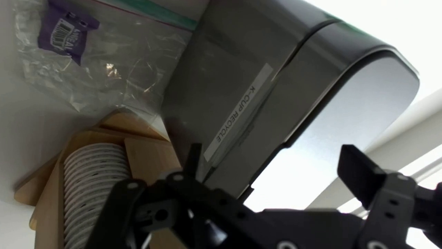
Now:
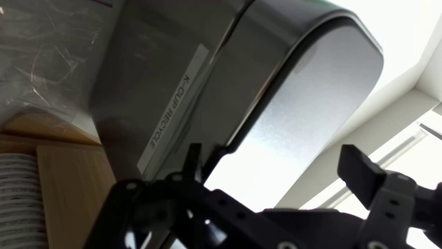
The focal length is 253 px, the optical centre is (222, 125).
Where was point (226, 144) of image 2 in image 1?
[284, 140]
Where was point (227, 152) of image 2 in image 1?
[284, 147]
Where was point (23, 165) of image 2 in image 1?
[115, 153]
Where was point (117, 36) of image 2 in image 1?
[193, 53]
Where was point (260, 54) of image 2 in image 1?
[316, 76]
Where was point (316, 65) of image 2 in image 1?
[361, 86]
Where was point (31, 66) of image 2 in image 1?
[127, 76]
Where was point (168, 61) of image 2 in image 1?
[237, 76]
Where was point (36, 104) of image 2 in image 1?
[128, 106]
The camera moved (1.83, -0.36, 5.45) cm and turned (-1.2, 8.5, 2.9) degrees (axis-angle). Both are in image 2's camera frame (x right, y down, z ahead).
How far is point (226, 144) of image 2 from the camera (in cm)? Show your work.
In image 1: (284, 140)
Lens distortion: small
Without the rotation = (284, 140) rotated by (1.2, -8.5, -2.9) degrees = (246, 132)
Shift in x = 246 - 226 = 20 px
Pixels from centre = 246 - 222 = 24 px
Depth = (focal length * move right - pixels from centre * move ahead) / shift = (253 * 1.83 - 24 * 5.45) / 20 = (462.99 - 130.8) / 20 = 332.19 / 20 = 16.6 cm
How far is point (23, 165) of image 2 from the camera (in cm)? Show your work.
In image 1: (115, 153)
Lens distortion: small
Without the rotation = (115, 153) rotated by (1.2, -8.5, -2.9) degrees = (69, 156)
Shift in x = 69 - 23 = 46 px
Pixels from centre = 69 - 222 = -153 px
Depth = (focal length * move right - pixels from centre * move ahead) / shift = (253 * 1.83 - (-153) * 5.45) / 46 = (462.99 - (-833.85)) / 46 = 1296.84 / 46 = 28.2 cm
